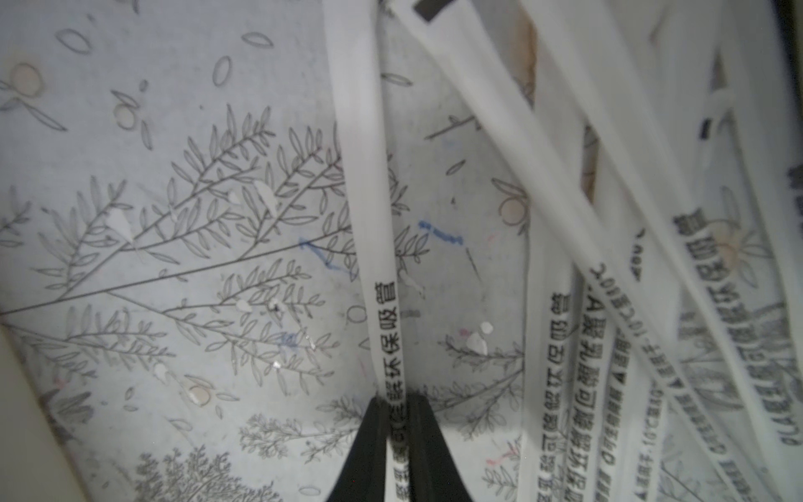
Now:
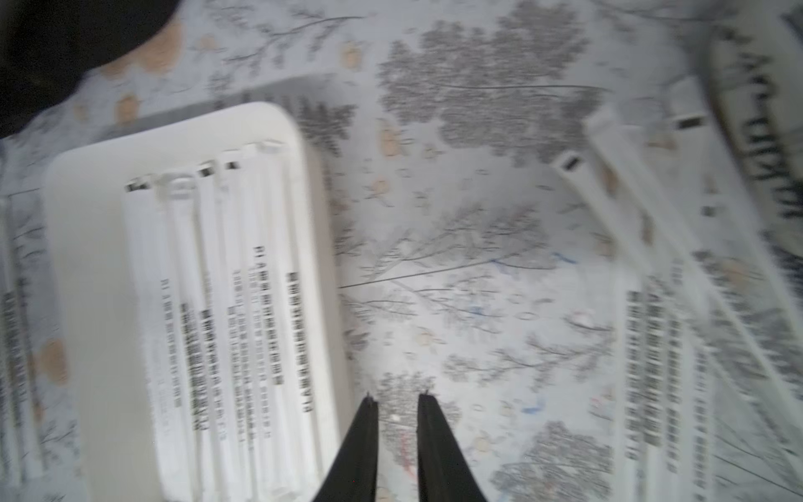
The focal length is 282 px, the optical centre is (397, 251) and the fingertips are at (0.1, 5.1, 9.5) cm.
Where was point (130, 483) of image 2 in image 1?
out of view
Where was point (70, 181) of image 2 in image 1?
out of view
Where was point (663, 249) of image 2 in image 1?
[616, 206]
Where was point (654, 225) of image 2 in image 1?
[601, 155]
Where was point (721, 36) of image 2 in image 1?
out of view
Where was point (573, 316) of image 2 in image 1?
[456, 338]
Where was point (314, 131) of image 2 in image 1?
out of view
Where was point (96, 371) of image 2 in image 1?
out of view
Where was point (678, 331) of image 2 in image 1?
[625, 357]
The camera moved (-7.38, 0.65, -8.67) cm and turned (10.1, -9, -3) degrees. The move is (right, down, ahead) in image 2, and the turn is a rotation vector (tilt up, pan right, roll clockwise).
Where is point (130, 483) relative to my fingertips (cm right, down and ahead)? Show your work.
In image 1: out of view, so can't triangulate
Depth by eye ~ 20.4 cm
Right of the camera ~ -19.4 cm
Down from the camera ~ 15.7 cm
Offset = (right, down, depth) - fingertips = (-19.4, 15.7, 20.4) - (0.1, 5.1, 9.5) = (-19.5, 10.6, 10.9) cm
Would the fingertips close on that exact spot? no
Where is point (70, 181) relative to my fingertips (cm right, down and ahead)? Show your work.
In image 1: out of view, so can't triangulate
Depth by eye ~ 18.7 cm
Right of the camera ~ -21.7 cm
Down from the camera ~ -4.3 cm
Offset = (right, down, depth) - fingertips = (-21.7, -4.3, 18.7) - (0.1, 5.1, 9.5) = (-21.8, -9.4, 9.2) cm
Would the fingertips close on that exact spot? no
